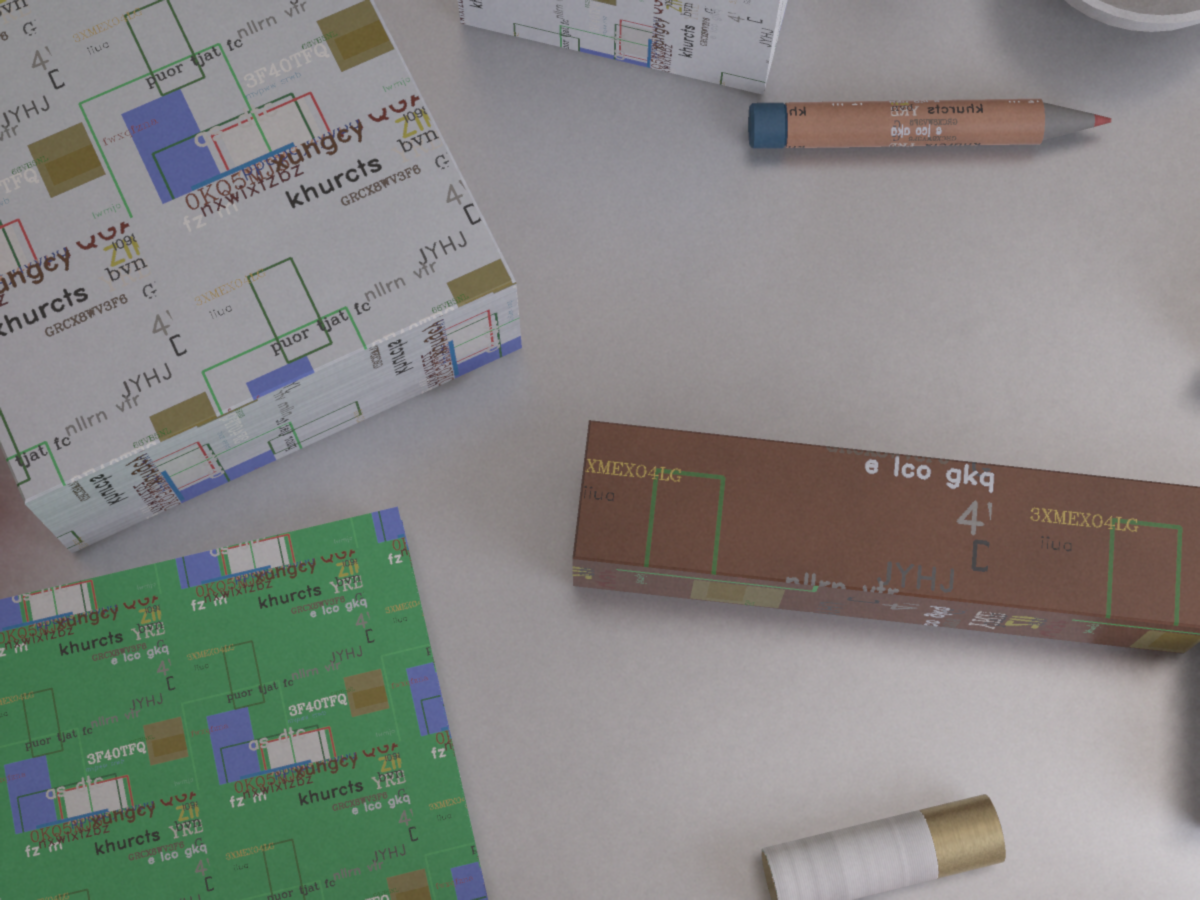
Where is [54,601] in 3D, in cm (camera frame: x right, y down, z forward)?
(-16.7, 4.6, 67.2)

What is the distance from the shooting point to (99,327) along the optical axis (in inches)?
25.58

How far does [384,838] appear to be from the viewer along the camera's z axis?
65.2cm

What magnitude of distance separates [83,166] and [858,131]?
24.9 cm

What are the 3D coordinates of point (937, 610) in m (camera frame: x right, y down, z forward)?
(0.102, 0.049, 0.667)

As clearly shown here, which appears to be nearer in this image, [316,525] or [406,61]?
[316,525]

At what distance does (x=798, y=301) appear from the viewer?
28.32 inches

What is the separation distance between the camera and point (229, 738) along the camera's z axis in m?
0.660

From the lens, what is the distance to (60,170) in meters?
0.664

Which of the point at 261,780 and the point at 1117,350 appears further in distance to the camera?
the point at 1117,350

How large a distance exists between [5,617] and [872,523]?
265 mm

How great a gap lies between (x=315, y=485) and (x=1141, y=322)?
273 millimetres

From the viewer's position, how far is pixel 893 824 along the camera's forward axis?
65.4 cm

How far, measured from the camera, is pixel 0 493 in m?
0.700

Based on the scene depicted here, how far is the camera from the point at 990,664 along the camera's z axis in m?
0.686

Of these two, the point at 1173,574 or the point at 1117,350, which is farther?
the point at 1117,350

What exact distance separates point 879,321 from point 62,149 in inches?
10.38

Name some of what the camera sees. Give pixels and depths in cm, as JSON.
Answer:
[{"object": "battery", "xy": [887, 853], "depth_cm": 64.8}, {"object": "box", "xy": [889, 537], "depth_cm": 65.8}]
